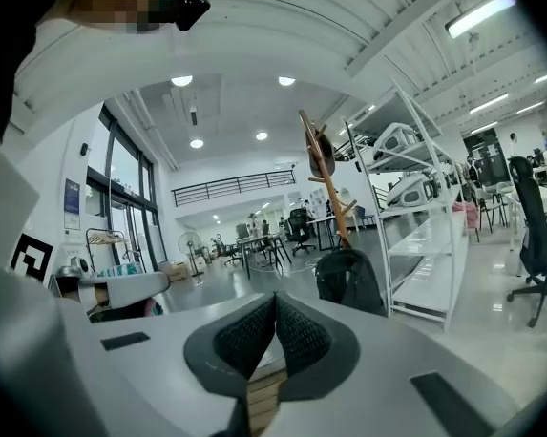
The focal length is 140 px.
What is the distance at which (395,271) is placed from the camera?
1.370m

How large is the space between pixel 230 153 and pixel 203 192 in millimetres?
2280

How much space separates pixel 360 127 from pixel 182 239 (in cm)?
526.1

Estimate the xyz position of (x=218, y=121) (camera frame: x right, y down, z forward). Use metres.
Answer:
(-2.058, -3.600, 4.598)

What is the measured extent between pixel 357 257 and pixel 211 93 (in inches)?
210.15

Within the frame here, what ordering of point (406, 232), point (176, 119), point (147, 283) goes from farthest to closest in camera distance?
point (176, 119), point (406, 232), point (147, 283)

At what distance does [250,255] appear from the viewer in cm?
463.9

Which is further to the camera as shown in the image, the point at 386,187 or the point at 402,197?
the point at 386,187

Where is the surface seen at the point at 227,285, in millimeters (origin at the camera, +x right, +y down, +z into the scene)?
(-936, 1368, 2702)

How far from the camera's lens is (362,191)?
4208 mm

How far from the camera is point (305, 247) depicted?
376.1cm

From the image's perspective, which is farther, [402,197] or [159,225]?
[159,225]

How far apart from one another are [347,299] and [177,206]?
22.700ft

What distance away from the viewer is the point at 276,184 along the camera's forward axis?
6949 mm

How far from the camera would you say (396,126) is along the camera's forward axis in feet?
2.543

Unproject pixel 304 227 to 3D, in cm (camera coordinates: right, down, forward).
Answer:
(76.6, 22.7, 355.2)

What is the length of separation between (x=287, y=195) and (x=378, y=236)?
4.670 meters

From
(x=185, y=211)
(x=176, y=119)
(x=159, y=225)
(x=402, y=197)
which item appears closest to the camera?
(x=402, y=197)

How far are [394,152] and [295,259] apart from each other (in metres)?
2.922

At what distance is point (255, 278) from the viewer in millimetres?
2765

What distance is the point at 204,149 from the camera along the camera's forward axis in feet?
18.914

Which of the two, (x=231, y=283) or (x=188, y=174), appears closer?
(x=231, y=283)

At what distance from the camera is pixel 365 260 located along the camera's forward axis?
502 millimetres
